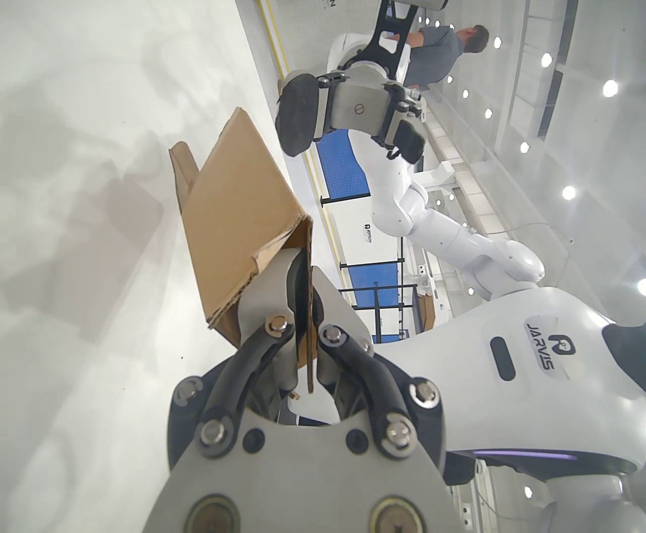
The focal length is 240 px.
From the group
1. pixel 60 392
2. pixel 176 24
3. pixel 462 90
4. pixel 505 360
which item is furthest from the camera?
pixel 462 90

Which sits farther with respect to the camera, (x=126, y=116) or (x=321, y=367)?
(x=126, y=116)

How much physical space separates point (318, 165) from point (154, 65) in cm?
327.3

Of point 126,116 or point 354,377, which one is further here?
point 126,116

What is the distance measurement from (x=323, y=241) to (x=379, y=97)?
334.7 cm

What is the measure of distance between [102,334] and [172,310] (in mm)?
76

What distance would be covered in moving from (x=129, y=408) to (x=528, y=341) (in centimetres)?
50.1

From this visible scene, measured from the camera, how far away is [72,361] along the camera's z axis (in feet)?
0.534

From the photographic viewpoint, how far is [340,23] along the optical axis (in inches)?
84.24

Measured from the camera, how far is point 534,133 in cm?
331.1

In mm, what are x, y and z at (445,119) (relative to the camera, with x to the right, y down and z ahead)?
(3091, -3422, 5269)

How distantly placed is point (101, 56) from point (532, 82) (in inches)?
201.76

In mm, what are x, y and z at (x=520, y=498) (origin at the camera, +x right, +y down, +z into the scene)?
(3358, 3614, 3355)

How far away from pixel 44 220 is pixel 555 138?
484.0 centimetres

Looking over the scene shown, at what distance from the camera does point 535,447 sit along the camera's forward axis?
29.5cm

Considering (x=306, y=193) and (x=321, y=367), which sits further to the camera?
(x=306, y=193)

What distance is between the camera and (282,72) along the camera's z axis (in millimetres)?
2439

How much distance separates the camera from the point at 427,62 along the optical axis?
1.678 m

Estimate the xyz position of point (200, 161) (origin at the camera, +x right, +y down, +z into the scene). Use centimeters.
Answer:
(-14.6, -14.6, 31.9)

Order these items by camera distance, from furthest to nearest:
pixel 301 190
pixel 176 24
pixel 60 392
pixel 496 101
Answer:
pixel 496 101 > pixel 301 190 > pixel 176 24 > pixel 60 392

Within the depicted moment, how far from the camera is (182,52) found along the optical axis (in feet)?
0.957

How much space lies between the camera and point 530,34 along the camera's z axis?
2.867 metres

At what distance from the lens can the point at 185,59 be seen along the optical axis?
29.7 cm
